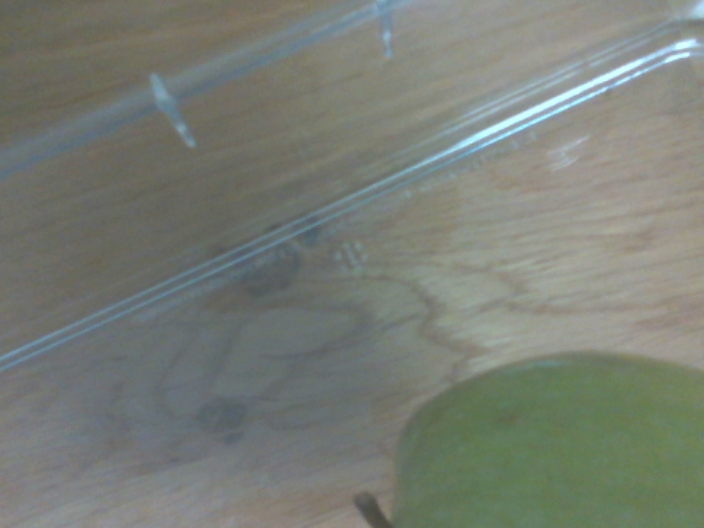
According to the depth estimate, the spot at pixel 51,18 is 22.2 centimeters from the camera.
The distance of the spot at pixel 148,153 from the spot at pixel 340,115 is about 5.0 centimeters.
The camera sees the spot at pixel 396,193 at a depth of 22.7 centimeters.
